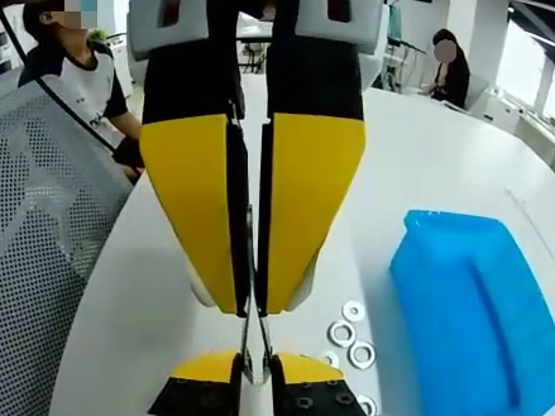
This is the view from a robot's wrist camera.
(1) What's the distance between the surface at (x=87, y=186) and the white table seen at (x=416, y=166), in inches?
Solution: 15.9
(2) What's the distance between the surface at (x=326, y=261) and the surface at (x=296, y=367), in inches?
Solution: 4.8
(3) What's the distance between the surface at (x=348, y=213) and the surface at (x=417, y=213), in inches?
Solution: 3.3
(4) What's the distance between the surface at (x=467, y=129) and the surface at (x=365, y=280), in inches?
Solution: 24.9
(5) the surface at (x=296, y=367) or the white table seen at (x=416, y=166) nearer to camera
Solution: surface at (x=296, y=367)
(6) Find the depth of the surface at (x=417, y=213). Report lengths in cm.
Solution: 17.4
